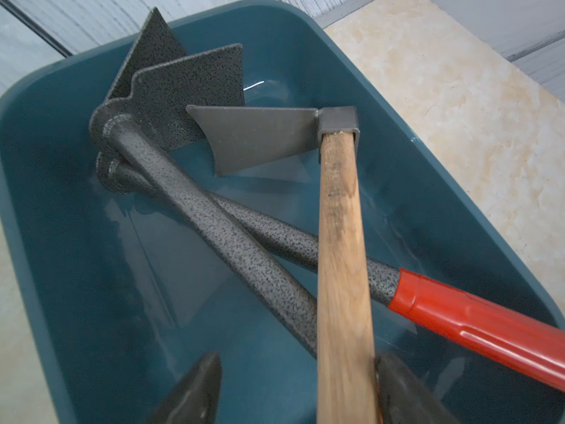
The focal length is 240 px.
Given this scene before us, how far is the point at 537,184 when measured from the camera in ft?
0.81

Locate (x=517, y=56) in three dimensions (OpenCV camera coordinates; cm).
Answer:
(31.9, -19.8, 31.9)

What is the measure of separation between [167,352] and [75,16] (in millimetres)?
258

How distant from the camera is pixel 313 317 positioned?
114 mm

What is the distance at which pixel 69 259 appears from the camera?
16.1cm

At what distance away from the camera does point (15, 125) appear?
171 mm

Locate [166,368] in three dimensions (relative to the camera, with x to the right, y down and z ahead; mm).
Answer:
(-83, 105, 167)

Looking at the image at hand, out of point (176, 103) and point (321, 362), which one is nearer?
point (321, 362)

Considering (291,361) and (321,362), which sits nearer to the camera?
(321,362)

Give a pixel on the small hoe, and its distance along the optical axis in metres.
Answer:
(341, 238), 0.116 metres

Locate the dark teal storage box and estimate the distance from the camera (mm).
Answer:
[54,257], 151 mm

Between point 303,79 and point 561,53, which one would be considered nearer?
point 303,79

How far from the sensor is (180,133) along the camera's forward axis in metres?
0.20

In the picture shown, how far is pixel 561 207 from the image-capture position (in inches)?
9.35

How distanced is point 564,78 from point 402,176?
0.32m

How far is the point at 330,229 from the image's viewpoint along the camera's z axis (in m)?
0.12

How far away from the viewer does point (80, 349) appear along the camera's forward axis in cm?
13.2

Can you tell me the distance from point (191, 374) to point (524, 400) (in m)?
0.18

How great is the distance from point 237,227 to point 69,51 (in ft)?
0.71
